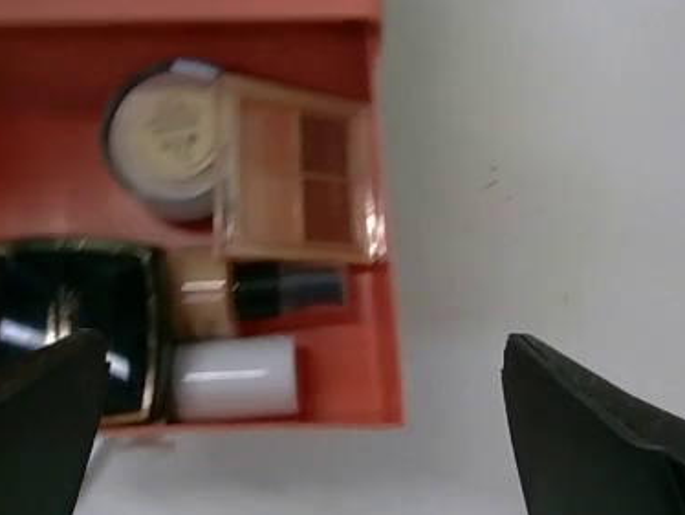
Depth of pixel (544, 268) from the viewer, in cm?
Approximately 45.2 centimeters
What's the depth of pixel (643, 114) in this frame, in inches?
Approximately 19.0 inches
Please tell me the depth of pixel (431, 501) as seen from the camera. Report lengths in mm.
Approximately 413 millimeters
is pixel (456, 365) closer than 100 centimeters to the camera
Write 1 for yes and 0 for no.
1
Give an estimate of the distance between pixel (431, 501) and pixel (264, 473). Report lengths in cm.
Approximately 9.7 centimeters
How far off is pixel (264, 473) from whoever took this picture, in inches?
Approximately 16.4 inches
